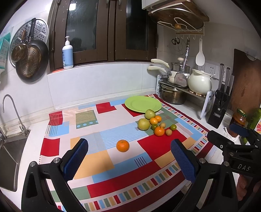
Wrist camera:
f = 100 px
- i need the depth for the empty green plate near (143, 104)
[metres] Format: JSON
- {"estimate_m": 0.619}
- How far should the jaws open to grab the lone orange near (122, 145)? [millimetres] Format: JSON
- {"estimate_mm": 43}
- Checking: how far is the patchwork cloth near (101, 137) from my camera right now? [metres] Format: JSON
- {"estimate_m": 0.368}
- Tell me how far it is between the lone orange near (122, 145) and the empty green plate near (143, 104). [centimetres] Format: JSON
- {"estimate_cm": 36.8}
